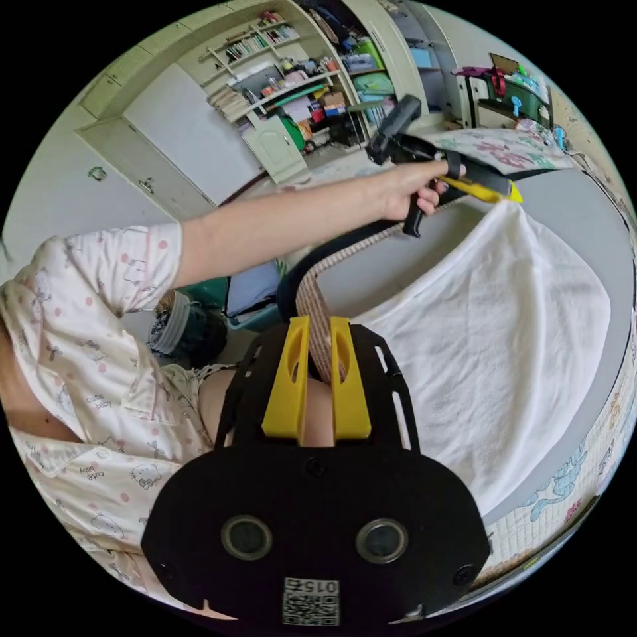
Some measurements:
> Which is nearer to us in this shot, the spot at pixel x=452, y=322 or the spot at pixel x=216, y=183?
spot at pixel x=452, y=322
> depth from camera for the spot at pixel x=372, y=423
(in inches) Digits only.
2.4
> Which of the spot at pixel x=362, y=409 or the spot at pixel x=450, y=274 is the shorter distance from the camera?
spot at pixel x=362, y=409
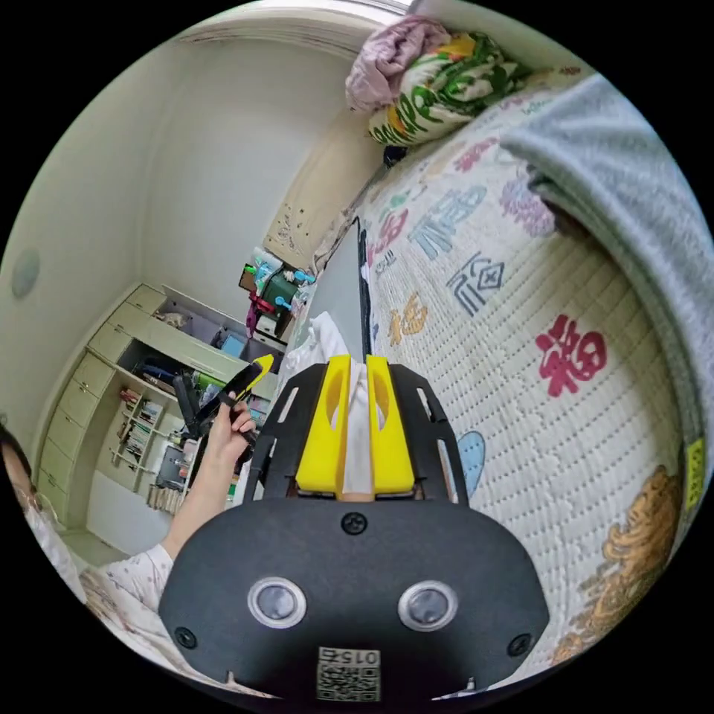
> Which is nearer to us in this shot, the spot at pixel x=288, y=296 or the spot at pixel x=468, y=444?
spot at pixel x=468, y=444
> depth from camera for the spot at pixel x=241, y=231
(in inches) Digits only.
103.6
> Which of the spot at pixel x=368, y=321 or the spot at pixel x=246, y=261 is the shorter distance from the camera?
spot at pixel x=368, y=321
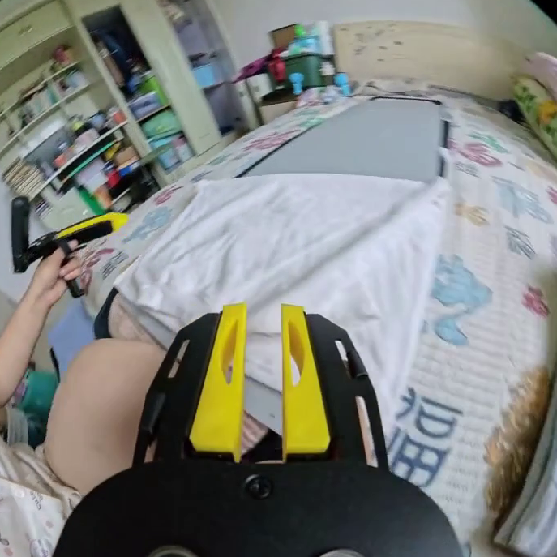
> Which is nearer to us in this shot, the spot at pixel x=404, y=264 or the spot at pixel x=295, y=242?
spot at pixel x=404, y=264
> depth from camera for the spot at pixel x=197, y=173
(in inches) Digits only.
48.3
> Which of the spot at pixel x=416, y=429 or the spot at pixel x=149, y=129 is the shorter distance from the camera?
spot at pixel x=416, y=429
